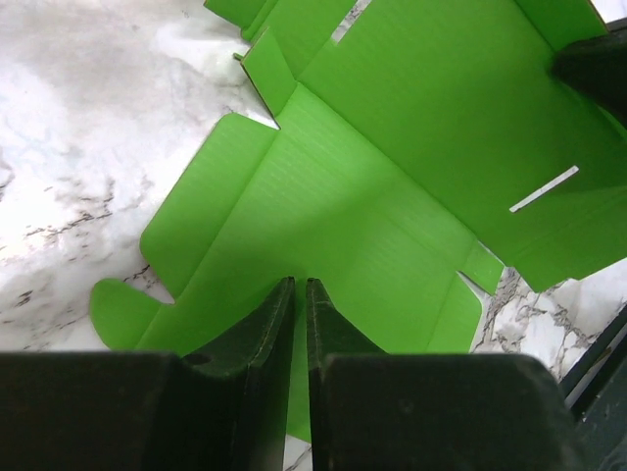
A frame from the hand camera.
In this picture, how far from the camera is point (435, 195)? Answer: About 19.5 centimeters from the camera.
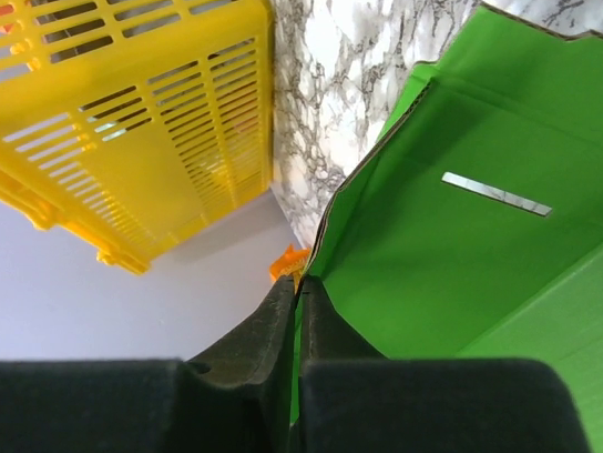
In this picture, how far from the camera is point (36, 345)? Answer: About 66.6 centimeters from the camera.
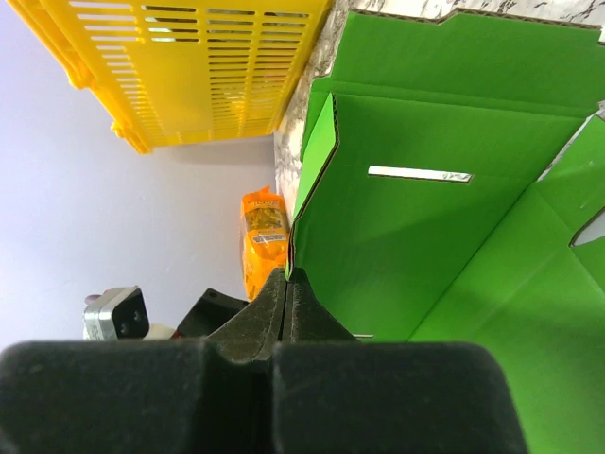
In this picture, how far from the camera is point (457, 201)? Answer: About 13.2 centimeters from the camera.
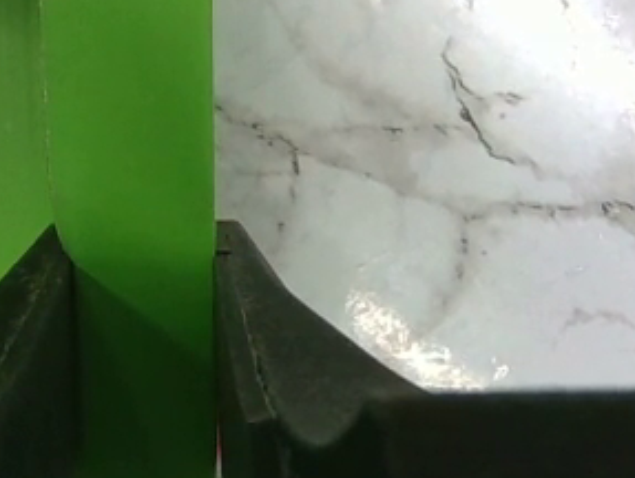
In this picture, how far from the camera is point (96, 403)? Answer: About 12.8 centimeters from the camera.
